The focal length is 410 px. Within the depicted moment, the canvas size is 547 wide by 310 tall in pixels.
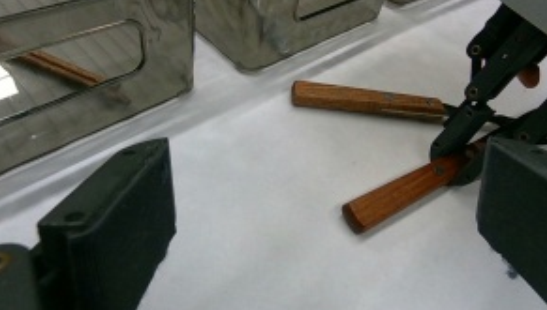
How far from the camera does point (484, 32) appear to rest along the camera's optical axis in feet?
0.66

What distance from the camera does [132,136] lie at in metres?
0.22

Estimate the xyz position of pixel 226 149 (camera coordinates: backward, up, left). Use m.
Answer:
(-0.226, 0.003, 0.025)

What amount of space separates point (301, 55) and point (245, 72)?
0.157 feet

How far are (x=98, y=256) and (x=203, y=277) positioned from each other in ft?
0.38

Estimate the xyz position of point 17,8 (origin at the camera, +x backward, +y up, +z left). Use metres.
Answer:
(-0.276, 0.099, 0.171)

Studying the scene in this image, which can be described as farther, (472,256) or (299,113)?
(299,113)

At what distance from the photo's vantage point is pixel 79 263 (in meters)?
0.07

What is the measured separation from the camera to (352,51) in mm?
303

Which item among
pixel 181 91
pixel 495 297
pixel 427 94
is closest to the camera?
pixel 495 297

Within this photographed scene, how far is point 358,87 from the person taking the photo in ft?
0.91

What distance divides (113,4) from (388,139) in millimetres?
167

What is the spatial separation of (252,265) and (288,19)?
15.2 cm

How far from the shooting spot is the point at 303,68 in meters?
0.28

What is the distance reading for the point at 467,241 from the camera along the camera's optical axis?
208 millimetres

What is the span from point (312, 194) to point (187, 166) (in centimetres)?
6.7

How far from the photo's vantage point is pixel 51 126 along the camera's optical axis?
0.641 feet

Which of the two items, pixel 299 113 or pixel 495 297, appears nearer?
pixel 495 297

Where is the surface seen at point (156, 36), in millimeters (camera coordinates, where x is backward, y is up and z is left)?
(-201, 59, 57)

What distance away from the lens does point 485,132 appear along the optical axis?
246 millimetres

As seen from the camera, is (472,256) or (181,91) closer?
(472,256)

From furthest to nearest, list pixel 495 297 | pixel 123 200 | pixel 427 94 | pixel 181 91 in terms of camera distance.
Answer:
pixel 427 94 > pixel 181 91 > pixel 495 297 > pixel 123 200

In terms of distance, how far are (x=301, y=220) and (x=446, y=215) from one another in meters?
0.08
